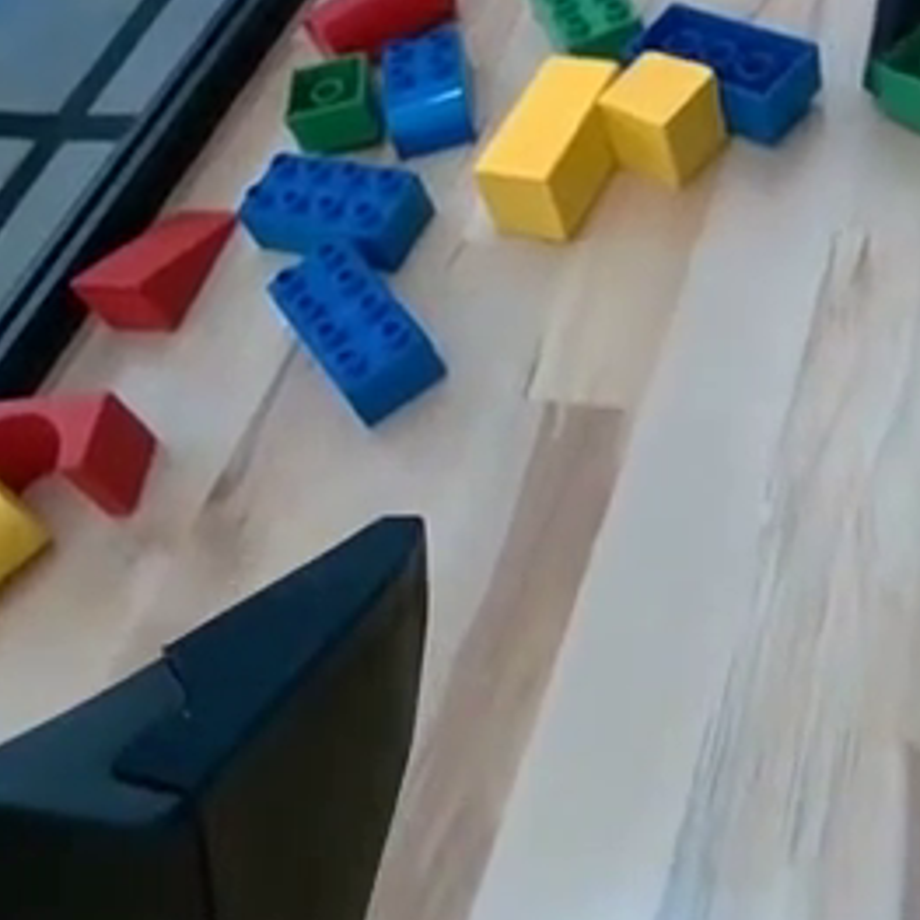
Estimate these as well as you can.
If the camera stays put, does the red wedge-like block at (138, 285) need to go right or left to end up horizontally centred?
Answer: right
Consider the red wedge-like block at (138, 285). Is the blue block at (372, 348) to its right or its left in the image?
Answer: right
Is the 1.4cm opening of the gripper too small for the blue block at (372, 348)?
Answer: yep
